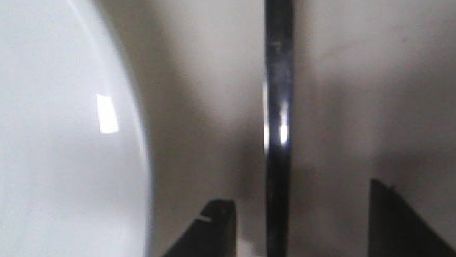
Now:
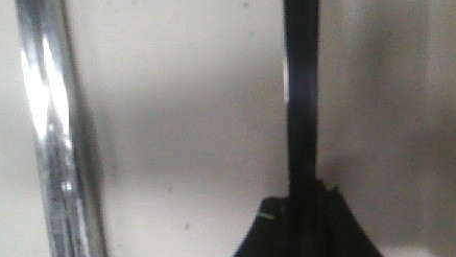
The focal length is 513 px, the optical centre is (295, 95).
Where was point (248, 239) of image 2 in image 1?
on the gripper
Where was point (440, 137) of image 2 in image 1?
out of view
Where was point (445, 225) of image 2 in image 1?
out of view
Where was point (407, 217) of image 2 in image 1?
out of view
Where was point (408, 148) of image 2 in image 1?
out of view
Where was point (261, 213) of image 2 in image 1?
on the gripper
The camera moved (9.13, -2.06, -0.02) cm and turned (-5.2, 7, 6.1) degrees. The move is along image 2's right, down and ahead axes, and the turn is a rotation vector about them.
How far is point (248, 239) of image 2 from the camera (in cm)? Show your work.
Match in image 1: it moves with the camera, so can't triangulate
Depth ≈ 9.3 cm
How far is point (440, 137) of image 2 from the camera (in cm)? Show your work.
Match in image 1: out of view, so can't triangulate
Depth ≈ 12.9 cm
